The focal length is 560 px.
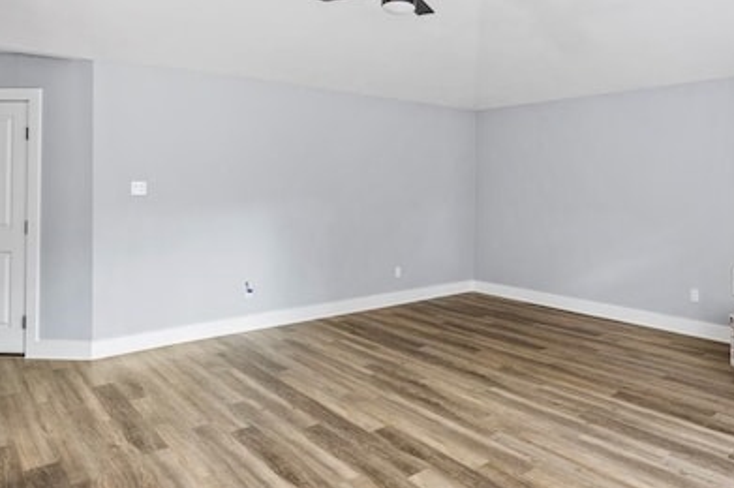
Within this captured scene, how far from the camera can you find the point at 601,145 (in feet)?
18.2

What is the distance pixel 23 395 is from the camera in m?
4.09

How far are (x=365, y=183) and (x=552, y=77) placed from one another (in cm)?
232

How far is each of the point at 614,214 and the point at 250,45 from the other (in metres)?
3.85

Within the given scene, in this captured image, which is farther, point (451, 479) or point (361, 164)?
point (361, 164)

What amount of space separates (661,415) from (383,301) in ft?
11.6

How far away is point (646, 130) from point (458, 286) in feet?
9.78

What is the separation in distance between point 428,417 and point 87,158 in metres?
3.39

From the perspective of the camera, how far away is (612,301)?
549 centimetres

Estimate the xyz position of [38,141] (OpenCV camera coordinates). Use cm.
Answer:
(-257, -84, 480)

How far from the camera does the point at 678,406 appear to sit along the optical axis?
3.35 metres

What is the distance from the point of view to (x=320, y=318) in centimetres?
591

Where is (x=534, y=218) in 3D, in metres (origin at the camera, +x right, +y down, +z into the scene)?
(1.96, -0.30, 6.30)

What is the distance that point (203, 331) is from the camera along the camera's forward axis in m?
5.29

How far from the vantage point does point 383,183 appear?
250 inches

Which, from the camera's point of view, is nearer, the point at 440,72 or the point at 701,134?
the point at 701,134

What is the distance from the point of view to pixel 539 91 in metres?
5.88

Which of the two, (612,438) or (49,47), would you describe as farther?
(49,47)

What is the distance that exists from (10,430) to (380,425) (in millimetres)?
2058

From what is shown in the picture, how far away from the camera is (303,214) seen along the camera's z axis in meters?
5.79

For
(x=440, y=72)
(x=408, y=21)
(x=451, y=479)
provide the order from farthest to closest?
1. (x=440, y=72)
2. (x=408, y=21)
3. (x=451, y=479)

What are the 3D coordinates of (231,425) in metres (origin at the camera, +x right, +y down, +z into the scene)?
(-0.74, 1.02, 3.45)

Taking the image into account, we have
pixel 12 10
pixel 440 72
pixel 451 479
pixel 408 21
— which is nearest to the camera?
pixel 451 479
